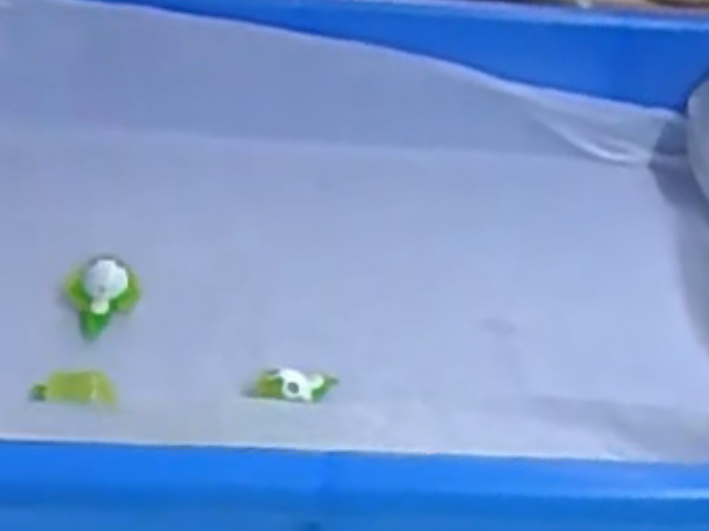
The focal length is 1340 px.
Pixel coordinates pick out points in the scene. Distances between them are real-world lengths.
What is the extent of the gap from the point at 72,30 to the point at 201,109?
0.060 m

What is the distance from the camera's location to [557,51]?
51.0 cm

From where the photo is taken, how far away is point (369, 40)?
0.509 m

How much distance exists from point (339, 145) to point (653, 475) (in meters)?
0.247

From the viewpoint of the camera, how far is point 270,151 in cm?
52.4

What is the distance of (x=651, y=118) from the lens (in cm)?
51.2

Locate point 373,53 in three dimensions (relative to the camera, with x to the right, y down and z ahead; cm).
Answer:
(0.7, -8.2, 51.1)

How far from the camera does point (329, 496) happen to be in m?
0.302

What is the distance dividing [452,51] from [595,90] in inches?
2.27

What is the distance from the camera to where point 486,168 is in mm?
516

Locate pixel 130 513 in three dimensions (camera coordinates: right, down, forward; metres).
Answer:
(-0.051, 0.056, 0.304)

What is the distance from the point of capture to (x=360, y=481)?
302 millimetres

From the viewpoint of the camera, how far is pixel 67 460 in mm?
297

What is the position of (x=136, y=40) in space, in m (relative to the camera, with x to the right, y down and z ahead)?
(-0.082, -0.085, 0.498)

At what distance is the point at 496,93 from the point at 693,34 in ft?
0.250

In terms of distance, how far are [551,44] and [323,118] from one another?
9.2cm

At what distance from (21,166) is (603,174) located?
22.0cm

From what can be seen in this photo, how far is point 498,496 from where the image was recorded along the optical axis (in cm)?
30.6
